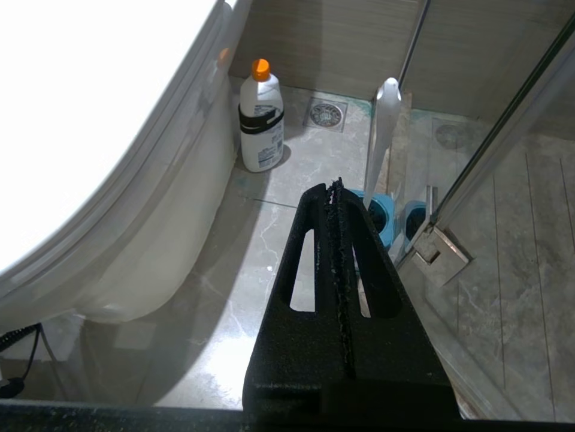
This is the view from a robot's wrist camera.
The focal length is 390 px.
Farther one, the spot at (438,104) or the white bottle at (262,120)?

spot at (438,104)

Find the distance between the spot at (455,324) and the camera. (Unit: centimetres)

65.2

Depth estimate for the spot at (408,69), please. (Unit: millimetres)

822

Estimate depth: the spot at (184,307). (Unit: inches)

27.3

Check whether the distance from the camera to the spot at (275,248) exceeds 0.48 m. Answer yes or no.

yes

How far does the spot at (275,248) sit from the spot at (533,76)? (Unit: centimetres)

55.2

